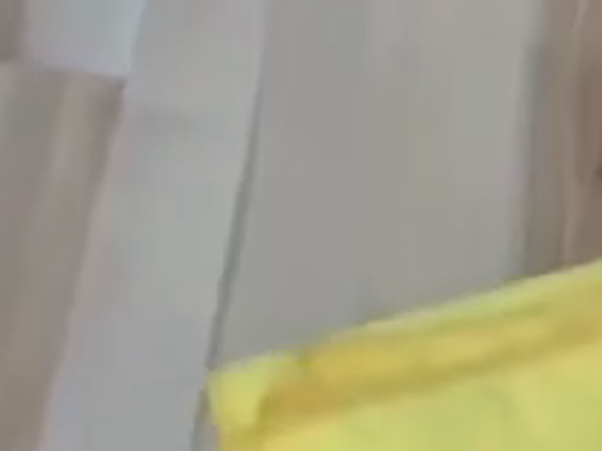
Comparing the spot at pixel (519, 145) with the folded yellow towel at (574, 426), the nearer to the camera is the folded yellow towel at (574, 426).
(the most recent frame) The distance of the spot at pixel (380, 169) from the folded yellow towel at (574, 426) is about 11 centimeters.
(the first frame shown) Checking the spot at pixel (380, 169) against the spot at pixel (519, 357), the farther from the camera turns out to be the spot at pixel (380, 169).
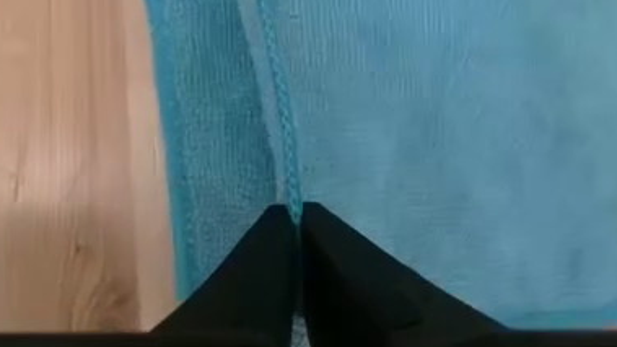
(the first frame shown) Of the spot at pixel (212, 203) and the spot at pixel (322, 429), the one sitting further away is the spot at pixel (212, 203).
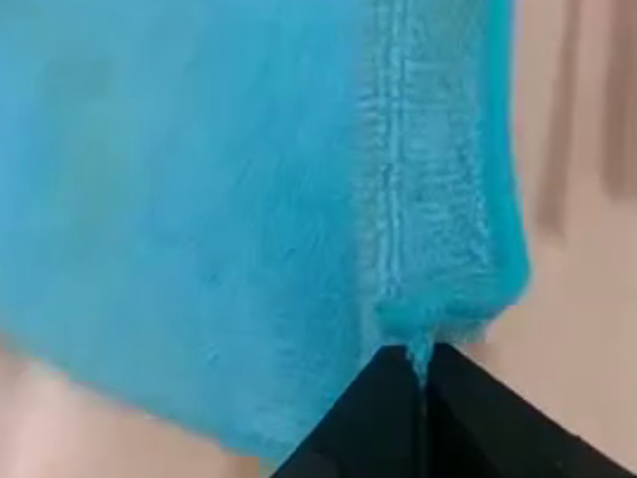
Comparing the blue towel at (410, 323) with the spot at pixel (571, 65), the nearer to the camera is the blue towel at (410, 323).
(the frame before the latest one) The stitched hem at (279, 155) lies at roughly 13 centimeters from the camera.
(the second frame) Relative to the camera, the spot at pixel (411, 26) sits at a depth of 14 centimeters.
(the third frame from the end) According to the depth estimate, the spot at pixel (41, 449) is 29 centimeters from the camera.
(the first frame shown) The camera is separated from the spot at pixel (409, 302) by 30 centimeters.
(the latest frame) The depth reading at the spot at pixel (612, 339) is 37 centimeters.
